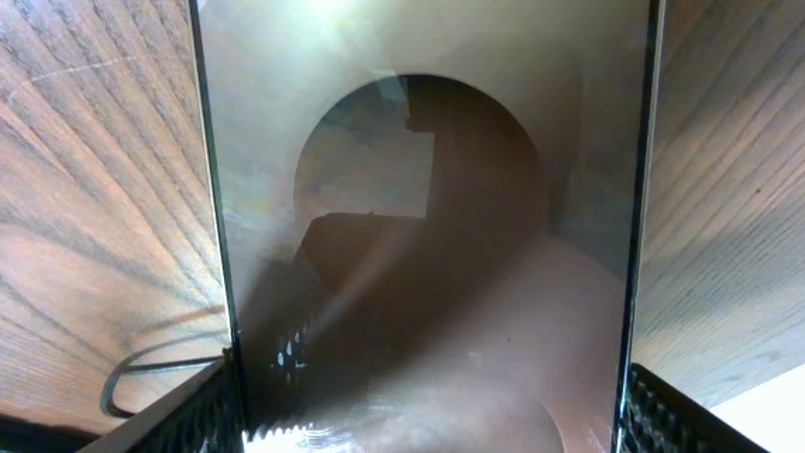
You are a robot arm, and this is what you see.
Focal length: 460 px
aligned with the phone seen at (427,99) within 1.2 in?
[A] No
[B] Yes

A

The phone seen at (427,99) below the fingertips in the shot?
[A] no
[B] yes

A

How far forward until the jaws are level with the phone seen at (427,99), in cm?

1.1 cm

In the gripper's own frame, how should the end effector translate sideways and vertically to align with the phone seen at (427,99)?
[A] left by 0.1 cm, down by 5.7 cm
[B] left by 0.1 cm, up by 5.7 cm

B

